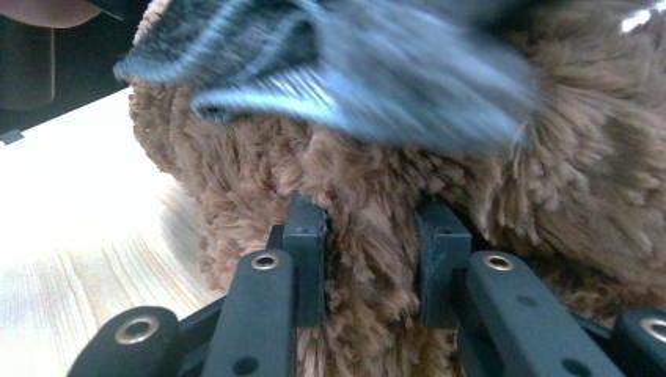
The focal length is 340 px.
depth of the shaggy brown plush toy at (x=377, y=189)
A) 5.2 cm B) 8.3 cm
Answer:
B
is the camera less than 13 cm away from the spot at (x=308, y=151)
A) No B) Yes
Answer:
B
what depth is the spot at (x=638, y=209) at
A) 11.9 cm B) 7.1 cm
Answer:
B
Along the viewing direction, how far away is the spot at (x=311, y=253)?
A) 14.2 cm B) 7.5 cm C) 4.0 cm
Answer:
B
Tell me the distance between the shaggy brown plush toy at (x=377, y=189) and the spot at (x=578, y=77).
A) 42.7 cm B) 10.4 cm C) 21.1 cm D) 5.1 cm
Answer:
D
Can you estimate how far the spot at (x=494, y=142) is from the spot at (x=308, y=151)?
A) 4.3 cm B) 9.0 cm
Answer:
A
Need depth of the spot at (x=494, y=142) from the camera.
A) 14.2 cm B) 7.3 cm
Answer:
B
